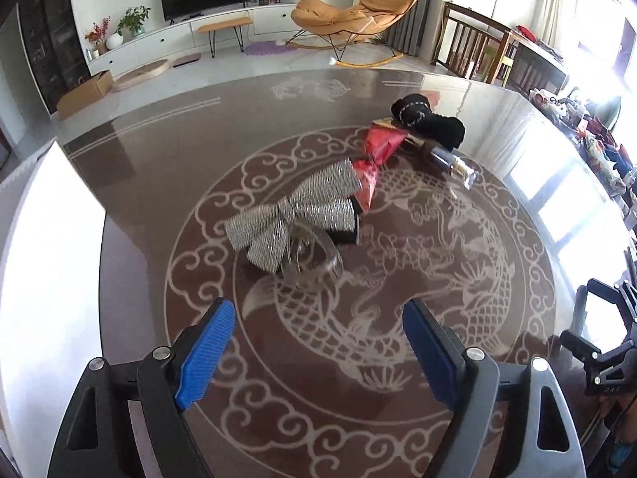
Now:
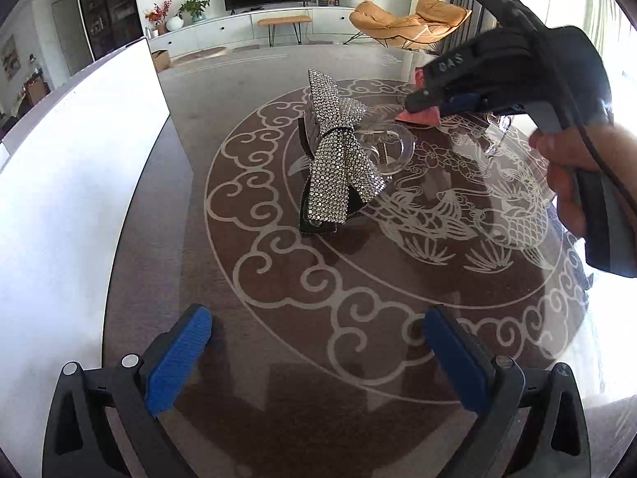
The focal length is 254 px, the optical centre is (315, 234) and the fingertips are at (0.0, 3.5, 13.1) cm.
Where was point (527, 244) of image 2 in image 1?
[485, 335]
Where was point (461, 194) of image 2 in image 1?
[420, 301]
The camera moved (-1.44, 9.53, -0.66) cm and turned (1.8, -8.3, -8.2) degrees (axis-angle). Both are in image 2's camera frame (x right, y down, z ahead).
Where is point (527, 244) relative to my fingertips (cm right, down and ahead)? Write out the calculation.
Same point in image 1: (485, 335)
Lens distortion: too large to triangulate
Depth ≈ 13.8 cm
Right of the camera ≈ 15.5 cm
Down from the camera ≈ 0.7 cm
Offset = (right, down, depth) − fingertips = (15.5, 0.7, 13.8) − (0.0, 3.5, 13.1) = (15.5, -2.8, 0.7) cm
Would closing now pinch that exact spot? no
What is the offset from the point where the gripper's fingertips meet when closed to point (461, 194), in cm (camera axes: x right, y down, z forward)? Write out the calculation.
Same point in image 1: (420, 301)
Lens distortion: too large to triangulate
Depth ≈ 16.2 cm
Right of the camera ≈ 10.6 cm
Down from the camera ≈ -2.9 cm
Offset = (right, down, depth) − fingertips = (10.6, -2.9, 16.2) − (0.0, 3.5, 13.1) = (10.6, -6.4, 3.1) cm
Would closing now pinch that exact spot? no
